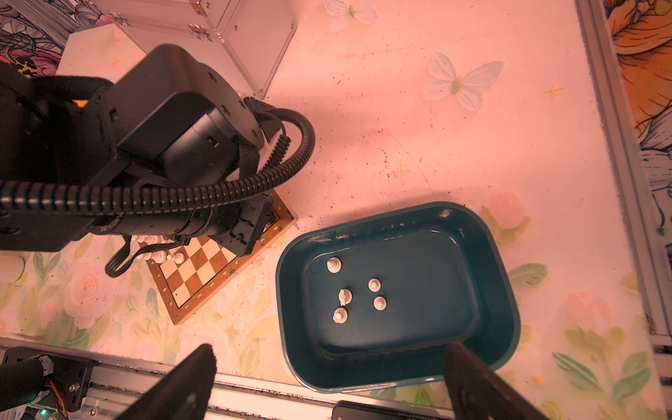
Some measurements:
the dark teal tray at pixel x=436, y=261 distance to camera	30.8 centimetres
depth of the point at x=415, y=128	35.9 centimetres
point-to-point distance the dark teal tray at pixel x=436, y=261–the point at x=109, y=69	81.3 centimetres
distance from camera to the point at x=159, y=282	38.1 centimetres
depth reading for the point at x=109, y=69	56.3 centimetres
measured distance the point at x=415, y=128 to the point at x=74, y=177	37.3 centimetres
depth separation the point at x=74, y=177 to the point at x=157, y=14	20.2 centimetres
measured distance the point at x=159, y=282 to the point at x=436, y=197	44.6 centimetres
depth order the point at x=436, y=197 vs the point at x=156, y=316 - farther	the point at x=156, y=316
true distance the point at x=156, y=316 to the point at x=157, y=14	42.5 centimetres
